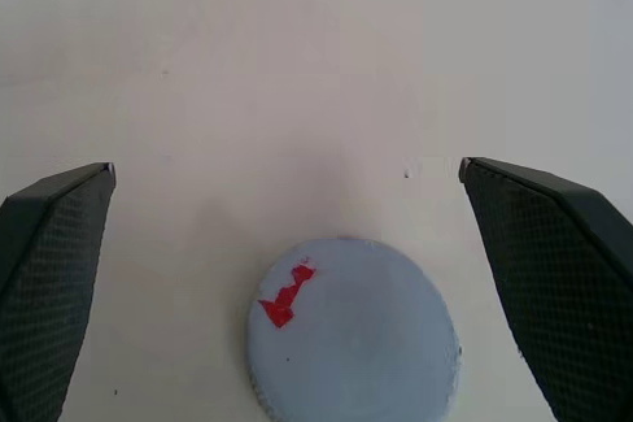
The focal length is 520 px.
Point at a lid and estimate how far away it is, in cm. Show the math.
Location: (353, 355)
Endpoints: (247, 342), (458, 342)
Apparent size = 458 - 247 = 211 px
Real size ≈ 4.6 cm
Depth = focal length × real size / apparent size = 520 × 4.6 / 211 = 11.3 cm
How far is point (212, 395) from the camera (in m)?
0.106
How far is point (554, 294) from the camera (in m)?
0.072
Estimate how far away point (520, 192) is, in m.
0.081
